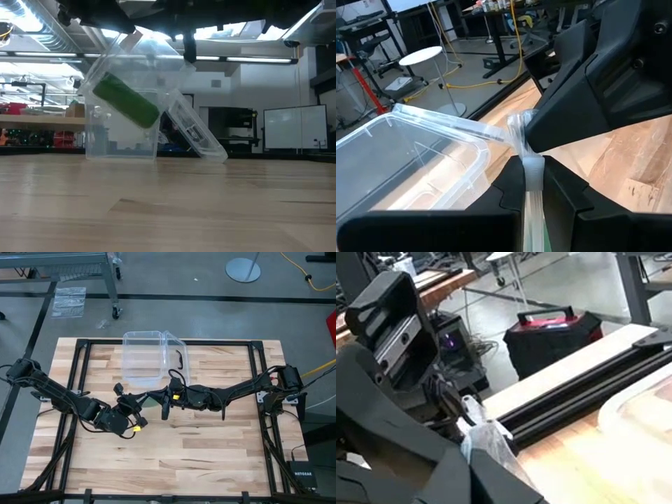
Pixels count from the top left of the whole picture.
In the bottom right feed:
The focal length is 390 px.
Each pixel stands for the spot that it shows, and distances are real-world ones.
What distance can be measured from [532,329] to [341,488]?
2050 millimetres

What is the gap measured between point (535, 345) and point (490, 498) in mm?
2083

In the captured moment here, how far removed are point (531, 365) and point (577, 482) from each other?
1788 mm

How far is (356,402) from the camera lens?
0.445 ft

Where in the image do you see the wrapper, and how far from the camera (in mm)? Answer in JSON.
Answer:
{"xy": [483, 441], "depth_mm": 102}

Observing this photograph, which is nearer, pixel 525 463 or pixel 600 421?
pixel 600 421

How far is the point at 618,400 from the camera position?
0.927 ft

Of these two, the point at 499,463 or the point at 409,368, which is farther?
the point at 409,368

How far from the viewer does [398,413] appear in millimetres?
137

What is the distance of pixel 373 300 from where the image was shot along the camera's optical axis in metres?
0.167

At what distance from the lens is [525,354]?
7.239 ft

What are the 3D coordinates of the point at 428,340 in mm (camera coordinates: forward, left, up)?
(211, 42, 20)

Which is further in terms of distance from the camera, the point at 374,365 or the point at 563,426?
the point at 563,426

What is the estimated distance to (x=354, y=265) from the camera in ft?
1.372

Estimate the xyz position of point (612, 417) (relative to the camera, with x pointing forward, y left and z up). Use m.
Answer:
(0.267, -0.068, -0.026)

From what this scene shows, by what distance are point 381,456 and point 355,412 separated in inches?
0.75

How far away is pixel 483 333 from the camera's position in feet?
11.085

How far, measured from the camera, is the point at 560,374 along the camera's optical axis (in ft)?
2.250
